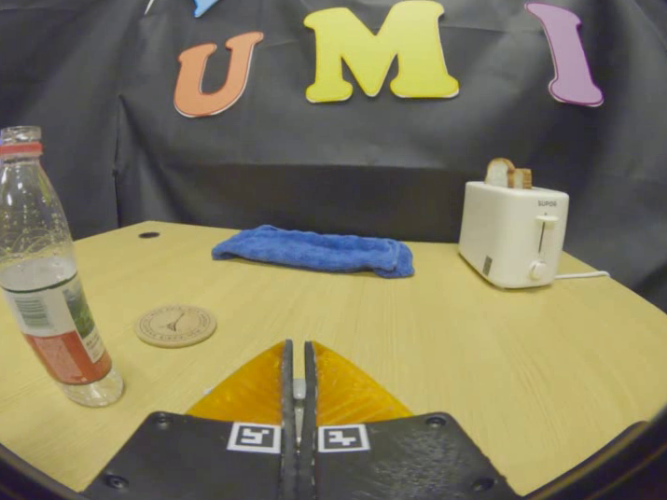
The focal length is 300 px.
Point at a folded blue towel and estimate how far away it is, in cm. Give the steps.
Location: (314, 251)
Opposite edges: (224, 240), (412, 261)
Span in pixels = sqrt((412 - 224)^2 + (261 - 240)^2) = 189 px
Physical span: about 36.2 cm
Depth = focal length * physical span / span in pixels = 300 * 36.2 / 189 = 57.5 cm
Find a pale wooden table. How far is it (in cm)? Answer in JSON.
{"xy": [450, 356], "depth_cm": 23.1}
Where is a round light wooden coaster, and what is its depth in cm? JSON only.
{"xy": [175, 326], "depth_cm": 28.2}
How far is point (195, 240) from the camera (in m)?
0.669
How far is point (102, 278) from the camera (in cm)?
39.6
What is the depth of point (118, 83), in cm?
86.2
